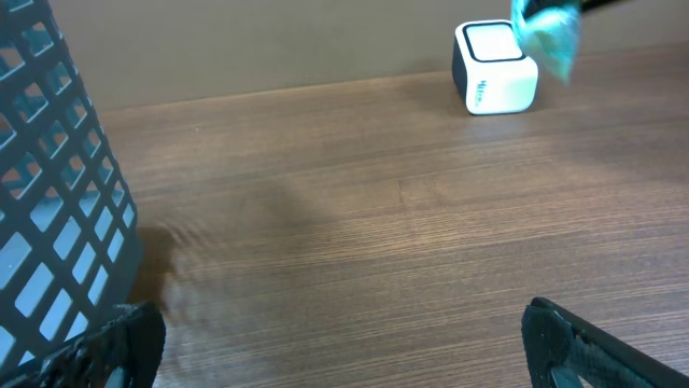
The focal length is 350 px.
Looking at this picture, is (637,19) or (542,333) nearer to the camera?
(542,333)

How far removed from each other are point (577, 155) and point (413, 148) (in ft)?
0.59

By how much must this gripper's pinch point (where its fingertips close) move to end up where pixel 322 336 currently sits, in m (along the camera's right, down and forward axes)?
(-0.015, 0.066, 0.151)

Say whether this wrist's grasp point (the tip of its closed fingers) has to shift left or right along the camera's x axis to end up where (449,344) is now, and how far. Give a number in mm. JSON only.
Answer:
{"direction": "right", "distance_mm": 71}

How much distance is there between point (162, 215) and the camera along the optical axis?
1.177 ft

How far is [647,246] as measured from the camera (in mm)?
283

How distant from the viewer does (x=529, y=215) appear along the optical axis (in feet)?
1.05

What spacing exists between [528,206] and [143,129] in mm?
513

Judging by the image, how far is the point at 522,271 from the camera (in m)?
0.28

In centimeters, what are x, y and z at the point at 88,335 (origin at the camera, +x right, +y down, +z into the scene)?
(-5.4, 3.0, 7.3)

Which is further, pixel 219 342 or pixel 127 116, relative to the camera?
pixel 127 116

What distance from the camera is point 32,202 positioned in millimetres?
178

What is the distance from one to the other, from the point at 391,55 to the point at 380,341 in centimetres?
46.9

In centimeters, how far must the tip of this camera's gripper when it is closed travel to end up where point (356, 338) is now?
16.2

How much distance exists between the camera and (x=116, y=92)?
22.15 inches

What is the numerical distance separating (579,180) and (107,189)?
0.42m

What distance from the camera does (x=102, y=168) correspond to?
25.2 cm

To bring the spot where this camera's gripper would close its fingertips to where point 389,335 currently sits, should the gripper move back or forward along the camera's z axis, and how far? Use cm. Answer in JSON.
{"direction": "forward", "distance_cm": 14.7}

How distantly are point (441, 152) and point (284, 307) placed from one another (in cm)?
25.2

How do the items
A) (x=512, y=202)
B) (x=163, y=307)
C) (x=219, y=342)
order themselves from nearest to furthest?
(x=219, y=342)
(x=163, y=307)
(x=512, y=202)

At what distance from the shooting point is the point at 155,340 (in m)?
0.09

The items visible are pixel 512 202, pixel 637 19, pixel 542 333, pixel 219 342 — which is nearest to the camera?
pixel 542 333

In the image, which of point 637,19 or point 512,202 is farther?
point 637,19

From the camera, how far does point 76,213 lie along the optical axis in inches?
8.40

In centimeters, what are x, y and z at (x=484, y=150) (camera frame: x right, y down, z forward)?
(16.2, -5.2, 40.4)

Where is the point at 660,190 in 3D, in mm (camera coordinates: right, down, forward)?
(303, -5, 332)

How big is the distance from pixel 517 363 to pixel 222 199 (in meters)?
0.30
